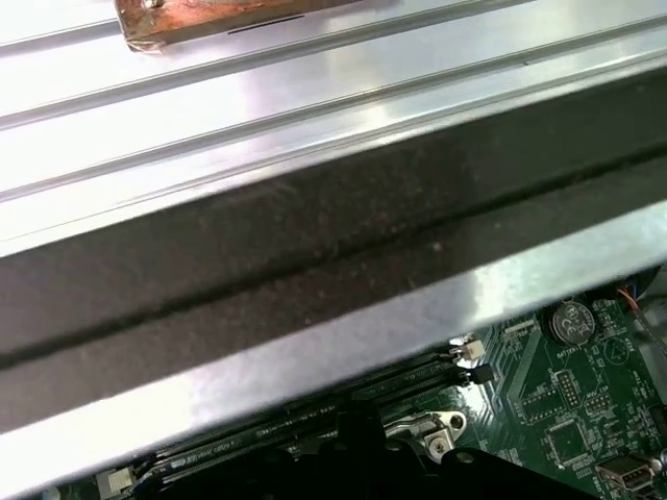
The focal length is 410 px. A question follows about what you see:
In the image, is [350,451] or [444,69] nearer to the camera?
[350,451]

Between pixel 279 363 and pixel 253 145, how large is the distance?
19.7 cm

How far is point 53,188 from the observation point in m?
0.203

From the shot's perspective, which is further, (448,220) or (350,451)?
(350,451)

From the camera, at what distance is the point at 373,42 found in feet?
0.753

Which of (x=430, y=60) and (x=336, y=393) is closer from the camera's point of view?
(x=336, y=393)

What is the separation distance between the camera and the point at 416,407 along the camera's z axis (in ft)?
0.584

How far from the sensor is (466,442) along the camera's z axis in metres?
0.179

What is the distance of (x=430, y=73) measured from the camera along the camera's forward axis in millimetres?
229

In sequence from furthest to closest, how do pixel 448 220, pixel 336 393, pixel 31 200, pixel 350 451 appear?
pixel 31 200 → pixel 336 393 → pixel 350 451 → pixel 448 220

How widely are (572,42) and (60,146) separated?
0.944 feet

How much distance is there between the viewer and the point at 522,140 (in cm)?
3.8

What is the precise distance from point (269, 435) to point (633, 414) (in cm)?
16.5

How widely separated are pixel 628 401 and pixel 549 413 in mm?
39

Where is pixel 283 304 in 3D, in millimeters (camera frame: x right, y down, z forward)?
(-4, 4, 35)

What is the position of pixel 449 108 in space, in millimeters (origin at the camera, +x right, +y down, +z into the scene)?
(64, -81, 227)

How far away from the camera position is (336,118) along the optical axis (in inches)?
8.72

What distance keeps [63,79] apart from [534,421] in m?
0.284

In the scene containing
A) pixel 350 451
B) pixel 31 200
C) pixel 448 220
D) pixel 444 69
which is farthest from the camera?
pixel 444 69

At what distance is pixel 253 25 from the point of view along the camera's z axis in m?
0.225

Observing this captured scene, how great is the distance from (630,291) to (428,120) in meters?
0.127

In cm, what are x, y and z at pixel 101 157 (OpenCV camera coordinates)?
(-11.8, -4.9, 20.7)

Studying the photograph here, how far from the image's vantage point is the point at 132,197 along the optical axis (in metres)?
0.206
